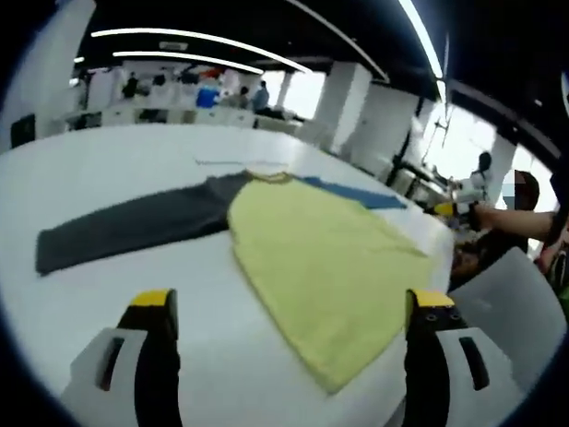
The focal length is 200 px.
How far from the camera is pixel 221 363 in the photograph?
117mm

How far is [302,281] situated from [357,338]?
0.09 metres

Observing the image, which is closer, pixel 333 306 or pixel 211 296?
pixel 211 296

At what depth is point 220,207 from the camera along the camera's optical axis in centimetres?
30.3

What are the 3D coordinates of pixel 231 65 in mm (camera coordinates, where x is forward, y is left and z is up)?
(4554, 1676, 4508)

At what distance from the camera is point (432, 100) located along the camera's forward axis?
295.9cm

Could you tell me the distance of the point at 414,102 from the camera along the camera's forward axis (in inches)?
128.28

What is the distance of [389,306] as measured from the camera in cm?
20.9

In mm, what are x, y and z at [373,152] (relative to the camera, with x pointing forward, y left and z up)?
(4212, -2124, 1459)

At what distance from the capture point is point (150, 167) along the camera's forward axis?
1.188ft

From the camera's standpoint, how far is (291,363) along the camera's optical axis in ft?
0.43

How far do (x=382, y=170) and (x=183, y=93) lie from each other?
2628 mm

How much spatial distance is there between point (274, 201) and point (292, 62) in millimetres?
5641

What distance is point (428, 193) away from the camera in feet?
5.70

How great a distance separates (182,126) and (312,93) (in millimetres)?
4929

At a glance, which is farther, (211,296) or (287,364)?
(211,296)

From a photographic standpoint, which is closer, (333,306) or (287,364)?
(287,364)

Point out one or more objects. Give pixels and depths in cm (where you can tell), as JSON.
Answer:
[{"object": "dark grey strip", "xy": [125, 228], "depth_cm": 19.7}, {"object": "person", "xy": [522, 219]}, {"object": "white table", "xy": [107, 168]}, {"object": "blue strip", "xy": [356, 194], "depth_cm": 55.2}, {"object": "pale yellow garment", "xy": [325, 265], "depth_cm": 25.4}]
